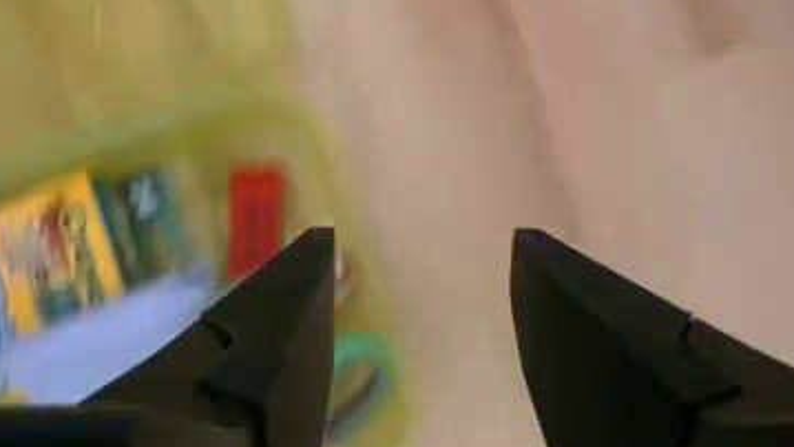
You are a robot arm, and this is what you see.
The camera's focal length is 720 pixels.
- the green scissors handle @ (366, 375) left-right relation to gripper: left
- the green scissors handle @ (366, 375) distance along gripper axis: 123 mm
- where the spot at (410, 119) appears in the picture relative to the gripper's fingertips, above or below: above
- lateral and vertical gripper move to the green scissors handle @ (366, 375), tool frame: left by 10 mm; down by 122 mm
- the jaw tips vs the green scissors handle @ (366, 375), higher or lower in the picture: higher
